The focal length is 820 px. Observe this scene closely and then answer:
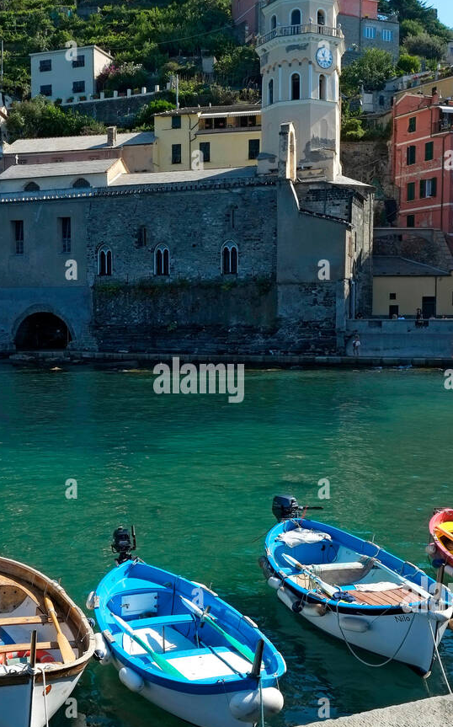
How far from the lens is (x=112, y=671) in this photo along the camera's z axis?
27.7ft

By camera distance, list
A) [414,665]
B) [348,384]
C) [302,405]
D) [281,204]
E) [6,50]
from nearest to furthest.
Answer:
[414,665] → [302,405] → [348,384] → [281,204] → [6,50]

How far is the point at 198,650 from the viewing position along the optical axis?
7960 mm

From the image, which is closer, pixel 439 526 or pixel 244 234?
pixel 439 526

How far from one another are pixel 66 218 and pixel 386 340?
19247 mm

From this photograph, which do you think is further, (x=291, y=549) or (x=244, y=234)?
(x=244, y=234)

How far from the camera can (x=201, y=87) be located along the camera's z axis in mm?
63224

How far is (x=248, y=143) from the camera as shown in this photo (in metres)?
52.2

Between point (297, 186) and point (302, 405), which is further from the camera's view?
point (297, 186)

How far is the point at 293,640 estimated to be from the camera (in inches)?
368

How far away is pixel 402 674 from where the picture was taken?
850 centimetres

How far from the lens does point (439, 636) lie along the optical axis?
8321 millimetres

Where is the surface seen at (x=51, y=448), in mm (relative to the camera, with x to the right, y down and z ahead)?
(-4472, 2177, 20775)

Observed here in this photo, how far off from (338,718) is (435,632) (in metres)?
1.89

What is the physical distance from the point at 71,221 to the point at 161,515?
34.9m

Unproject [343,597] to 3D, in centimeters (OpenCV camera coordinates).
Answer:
(132, 265, 918)

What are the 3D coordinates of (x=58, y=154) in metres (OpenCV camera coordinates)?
(-10.07, -12.45, 49.75)

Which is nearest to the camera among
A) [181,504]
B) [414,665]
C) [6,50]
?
[414,665]

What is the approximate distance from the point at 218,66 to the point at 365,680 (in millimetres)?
63896

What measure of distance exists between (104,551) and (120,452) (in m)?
7.84

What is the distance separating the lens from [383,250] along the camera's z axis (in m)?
49.8

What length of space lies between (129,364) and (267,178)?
473 inches

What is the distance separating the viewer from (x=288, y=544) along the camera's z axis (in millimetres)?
11056
